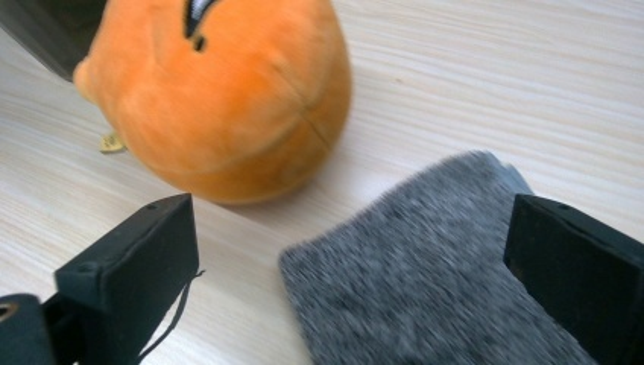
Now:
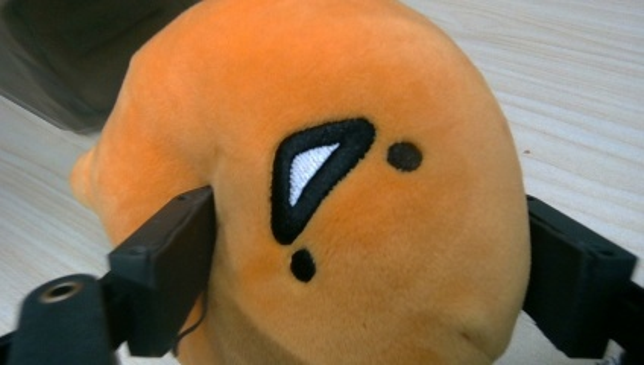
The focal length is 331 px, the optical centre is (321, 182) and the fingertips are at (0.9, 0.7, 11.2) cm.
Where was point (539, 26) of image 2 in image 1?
[415, 8]
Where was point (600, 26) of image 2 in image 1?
[454, 8]
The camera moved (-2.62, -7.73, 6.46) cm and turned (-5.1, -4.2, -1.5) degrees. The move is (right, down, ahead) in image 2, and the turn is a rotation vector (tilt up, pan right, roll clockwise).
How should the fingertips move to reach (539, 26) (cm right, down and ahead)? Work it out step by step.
Same point in image 1: (415, 8)
Lens distortion: small
With the camera's turn undone = (415, 8) rotated by (5.1, 4.2, 1.5) degrees = (453, -34)
Parallax in x = 453 − 539 = -86 px
Pixels from centre = 453 − 321 = 132 px
Depth = (focal length × move right − pixels from centre × move ahead) / parallax = (331 × (-2.62) − 132 × 6.46) / (-86) = (-867.22 − 852.72) / (-86) = -1719.94 / (-86) = 20.0 cm
Right of the camera = (x − centre x) × depth / focal length = (539 − 321) × 20.0 / 331 = 13.2 cm
Down from the camera = (y − centre y) × depth / focal length = (26 − 182) × 20.0 / 331 = -9.4 cm
Offset = (right, down, depth) − fingertips = (13.2, -9.4, 20.0) − (0.9, 0.7, 11.2) = (12.3, -10.1, 8.8) cm
Would closing now pinch that exact spot? no
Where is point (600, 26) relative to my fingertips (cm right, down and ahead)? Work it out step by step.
Same point in image 1: (454, 8)
Lens distortion: small
With the camera's turn undone = (454, 8) rotated by (5.1, 4.2, 1.5) degrees = (497, -34)
Parallax in x = 497 − 600 = -103 px
Pixels from centre = 497 − 321 = 176 px
Depth = (focal length × move right − pixels from centre × move ahead) / parallax = (331 × (-2.62) − 176 × 6.46) / (-103) = (-867.22 − 1136.96) / (-103) = -2004.18 / (-103) = 19.5 cm
Right of the camera ≈ 16.6 cm
Down from the camera ≈ -9.2 cm
Offset = (right, down, depth) − fingertips = (16.6, -9.2, 19.5) − (0.9, 0.7, 11.2) = (15.7, -9.9, 8.3) cm
Would closing now pinch that exact spot? no
